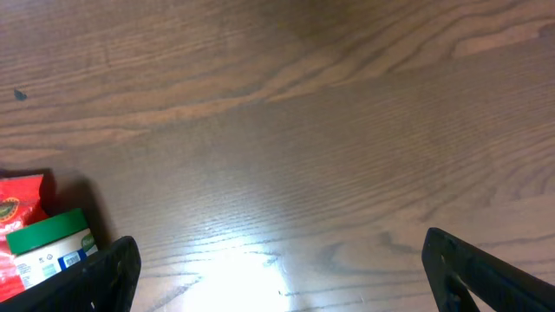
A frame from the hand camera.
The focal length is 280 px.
**Question:** Swinging the camera right or left: which one points it more away from the red snack packet @ (22, 212)?
**Answer:** right

**Question:** Splitting the image down the middle, would the right piece hold less or more of the barcode @ (48, 267) than the left piece?
**Answer:** less

**Question:** Is the red snack packet @ (22, 212) most distant from the right or left edge of the photo?
**Answer:** right

